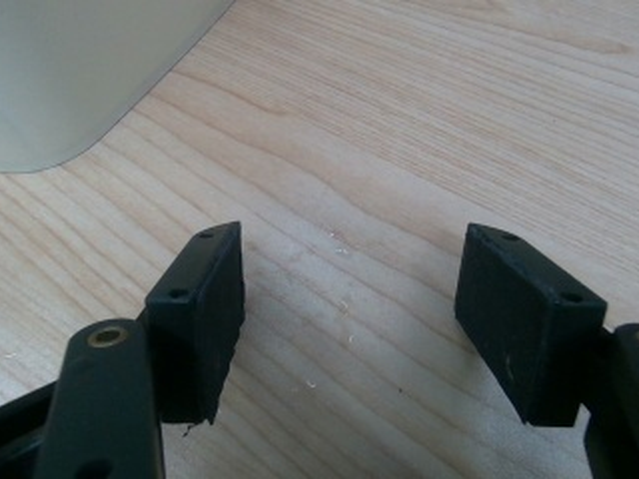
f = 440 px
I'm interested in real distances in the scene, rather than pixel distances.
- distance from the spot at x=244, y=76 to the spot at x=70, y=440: 13 centimeters
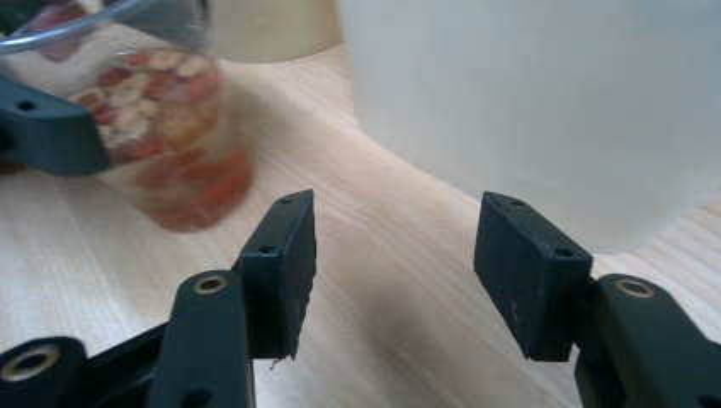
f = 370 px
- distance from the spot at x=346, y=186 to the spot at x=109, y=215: 11 centimeters
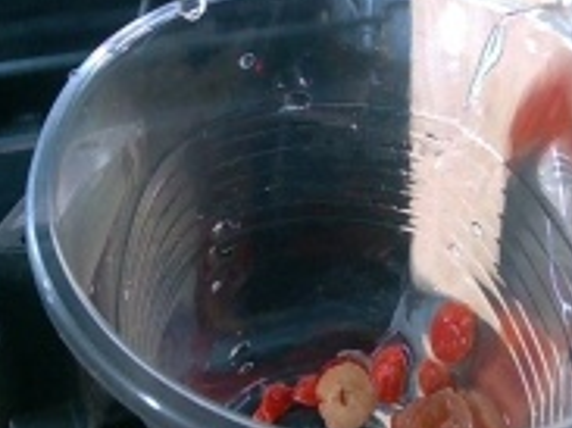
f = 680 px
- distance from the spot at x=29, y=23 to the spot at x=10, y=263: 212 centimeters
